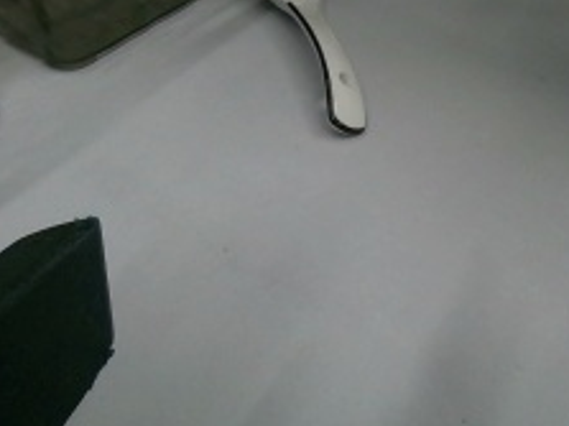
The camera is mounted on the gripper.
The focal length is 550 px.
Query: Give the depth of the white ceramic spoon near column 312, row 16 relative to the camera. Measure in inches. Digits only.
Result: 9.2
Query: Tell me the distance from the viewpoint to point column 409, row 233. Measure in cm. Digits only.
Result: 17.6
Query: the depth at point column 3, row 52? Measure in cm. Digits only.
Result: 22.3
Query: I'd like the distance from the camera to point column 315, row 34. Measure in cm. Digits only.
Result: 22.3
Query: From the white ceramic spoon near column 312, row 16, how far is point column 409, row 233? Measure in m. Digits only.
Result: 0.111
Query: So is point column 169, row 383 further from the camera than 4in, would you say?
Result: Yep
